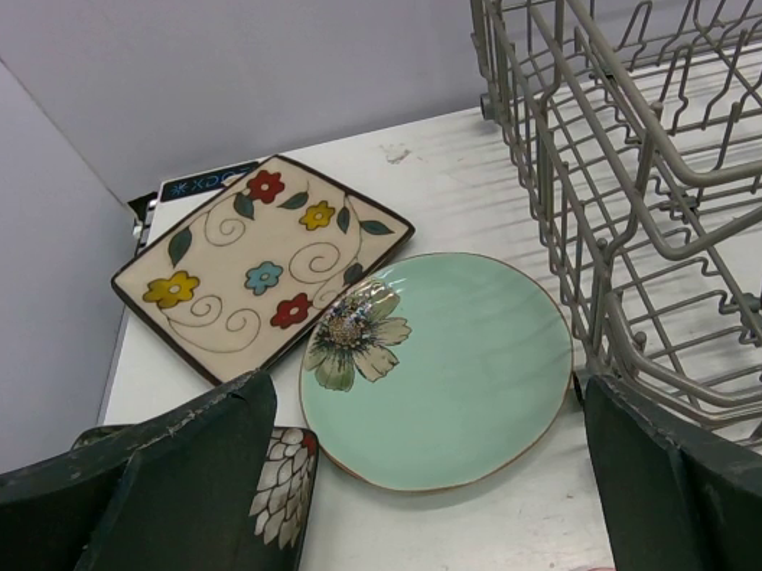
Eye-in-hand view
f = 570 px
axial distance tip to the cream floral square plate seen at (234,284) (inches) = 10.4
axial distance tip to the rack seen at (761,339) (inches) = 5.8
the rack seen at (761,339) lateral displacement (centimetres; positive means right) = +21.3
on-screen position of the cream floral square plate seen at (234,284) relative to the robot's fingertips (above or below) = above
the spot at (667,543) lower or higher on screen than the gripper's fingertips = lower
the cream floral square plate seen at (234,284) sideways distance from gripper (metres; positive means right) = -0.186
